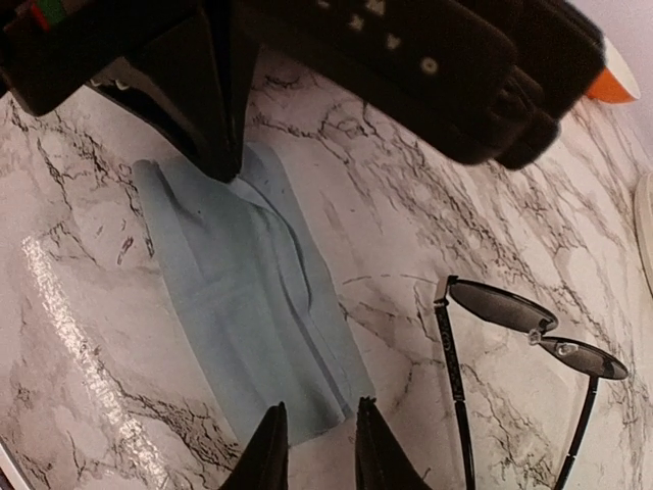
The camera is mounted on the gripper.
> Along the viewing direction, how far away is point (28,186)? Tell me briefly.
Maybe 12.6 cm.
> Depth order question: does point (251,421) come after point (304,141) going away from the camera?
No.
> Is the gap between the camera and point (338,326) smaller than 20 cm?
Yes.
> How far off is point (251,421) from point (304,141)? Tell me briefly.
Approximately 13.2 cm.
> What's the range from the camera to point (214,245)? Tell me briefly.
About 14.5 cm from the camera.
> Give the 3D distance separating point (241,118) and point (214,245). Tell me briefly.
Straight line: 5.6 cm.
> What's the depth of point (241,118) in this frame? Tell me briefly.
Roughly 11.5 cm from the viewpoint.
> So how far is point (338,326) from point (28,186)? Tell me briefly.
Around 16.1 cm.
